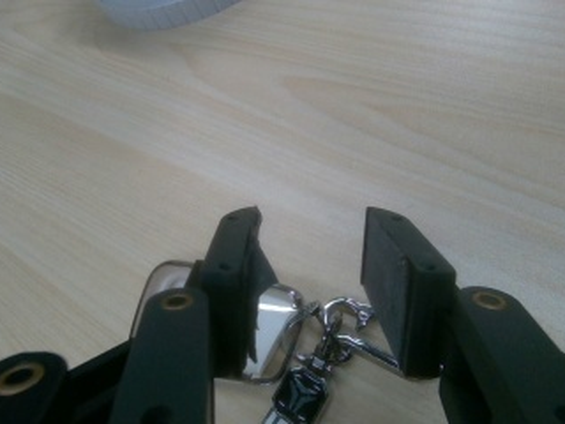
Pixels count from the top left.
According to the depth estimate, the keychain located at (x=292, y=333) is 147 millimeters from the camera.
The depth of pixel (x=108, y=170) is 210 millimeters.
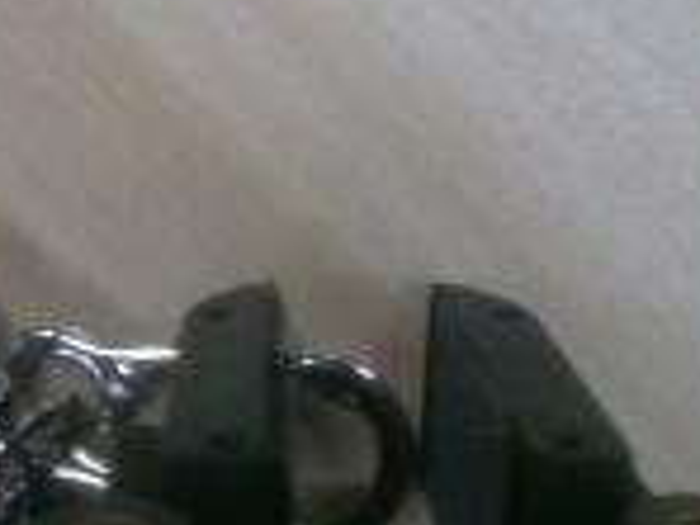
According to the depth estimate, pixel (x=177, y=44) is 119 millimeters from the camera.
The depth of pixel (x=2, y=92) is 119 millimeters.
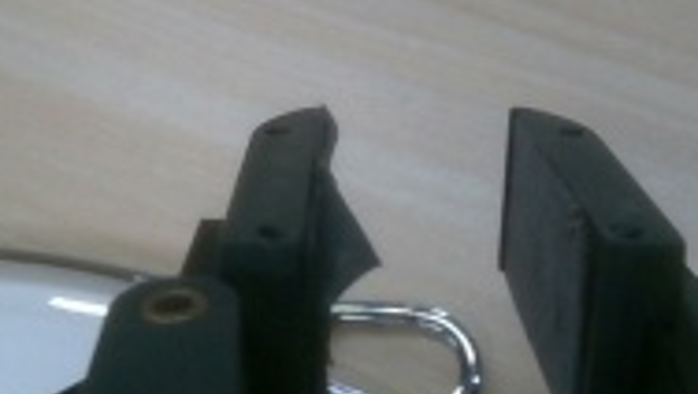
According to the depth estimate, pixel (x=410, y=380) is 153 millimeters from the camera.
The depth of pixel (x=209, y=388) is 62 millimeters.
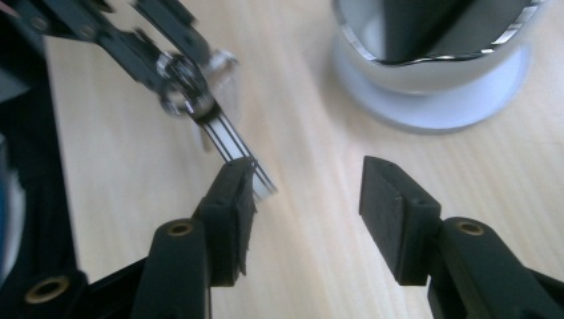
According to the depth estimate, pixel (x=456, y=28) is 175 millimeters from the camera.
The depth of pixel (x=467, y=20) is 173 millimeters.
